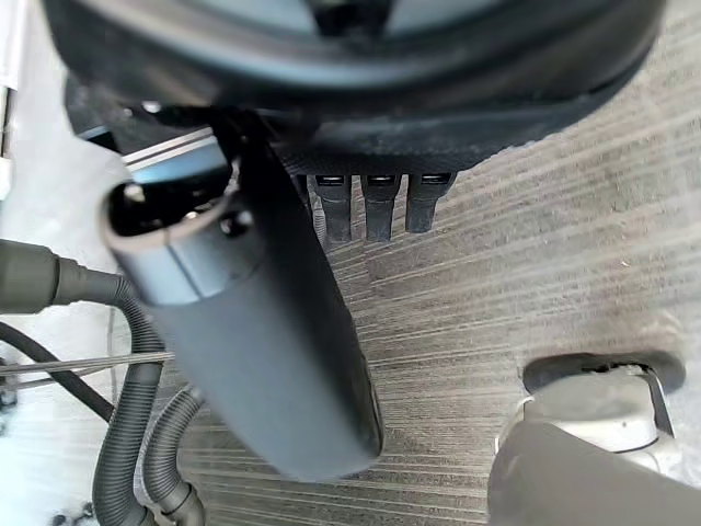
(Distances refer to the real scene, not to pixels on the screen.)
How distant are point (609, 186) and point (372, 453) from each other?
0.583m

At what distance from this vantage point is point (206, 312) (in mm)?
53

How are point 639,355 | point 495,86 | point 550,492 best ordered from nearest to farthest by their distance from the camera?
point 495,86
point 550,492
point 639,355

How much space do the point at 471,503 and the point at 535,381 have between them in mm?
244

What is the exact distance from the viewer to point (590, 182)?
0.507 meters

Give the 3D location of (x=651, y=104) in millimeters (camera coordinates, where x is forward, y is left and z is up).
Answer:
(477, -436, 236)

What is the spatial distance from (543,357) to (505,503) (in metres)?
0.368

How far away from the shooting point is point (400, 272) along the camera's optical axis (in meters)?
0.667

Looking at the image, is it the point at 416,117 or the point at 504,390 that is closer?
the point at 416,117

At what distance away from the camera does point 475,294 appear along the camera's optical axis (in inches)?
23.04

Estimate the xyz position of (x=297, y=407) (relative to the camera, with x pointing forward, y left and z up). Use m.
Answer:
(0.066, 0.011, -0.028)

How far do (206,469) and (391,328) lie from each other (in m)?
0.692

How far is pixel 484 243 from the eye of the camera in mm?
582

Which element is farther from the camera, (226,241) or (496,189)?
(496,189)

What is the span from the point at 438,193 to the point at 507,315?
1.588ft

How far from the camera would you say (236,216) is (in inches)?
1.98

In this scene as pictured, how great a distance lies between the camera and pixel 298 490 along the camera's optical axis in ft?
2.462

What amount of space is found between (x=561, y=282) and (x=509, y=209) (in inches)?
5.63

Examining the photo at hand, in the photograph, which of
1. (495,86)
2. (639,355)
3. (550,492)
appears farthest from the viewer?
(639,355)

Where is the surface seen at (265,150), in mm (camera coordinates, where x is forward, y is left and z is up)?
(60, 16, 21)

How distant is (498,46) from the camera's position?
45mm

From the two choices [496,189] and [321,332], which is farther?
[496,189]

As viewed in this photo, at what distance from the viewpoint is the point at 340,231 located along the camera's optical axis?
176mm
